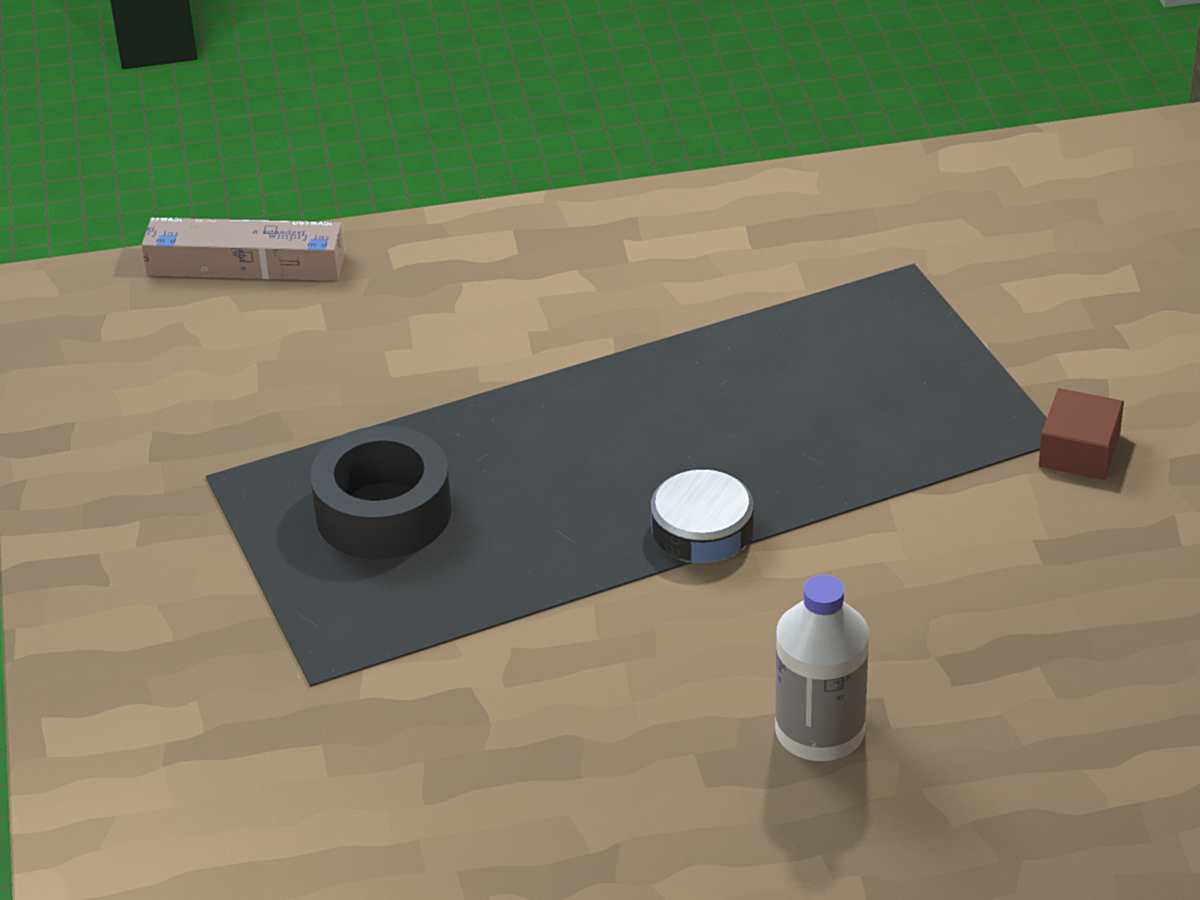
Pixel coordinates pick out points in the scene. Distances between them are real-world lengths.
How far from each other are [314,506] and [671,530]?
0.303 m

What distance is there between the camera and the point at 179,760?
7.314 feet

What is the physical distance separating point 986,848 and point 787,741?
0.177m

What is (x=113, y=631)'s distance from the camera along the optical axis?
92.08 inches

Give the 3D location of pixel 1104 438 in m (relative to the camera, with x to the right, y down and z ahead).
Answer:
(0.425, -0.010, 2.418)

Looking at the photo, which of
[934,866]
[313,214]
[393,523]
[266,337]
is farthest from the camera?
[313,214]

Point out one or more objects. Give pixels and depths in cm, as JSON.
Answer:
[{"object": "can", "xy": [702, 516], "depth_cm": 236.4}, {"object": "box", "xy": [243, 249], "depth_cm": 266.3}]

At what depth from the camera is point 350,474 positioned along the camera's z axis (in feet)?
7.996

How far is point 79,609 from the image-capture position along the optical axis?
2.359 m

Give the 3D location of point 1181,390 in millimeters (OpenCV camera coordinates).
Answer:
(511, -52, 2522)

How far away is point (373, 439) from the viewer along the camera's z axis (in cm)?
243.0

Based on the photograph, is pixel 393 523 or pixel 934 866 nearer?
pixel 934 866

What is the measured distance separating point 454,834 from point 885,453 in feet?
1.799

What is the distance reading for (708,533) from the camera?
234.9cm

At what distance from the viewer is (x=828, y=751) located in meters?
2.200

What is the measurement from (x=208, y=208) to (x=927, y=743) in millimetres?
2003

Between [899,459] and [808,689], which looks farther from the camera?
[899,459]

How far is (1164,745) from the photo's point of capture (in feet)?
7.244
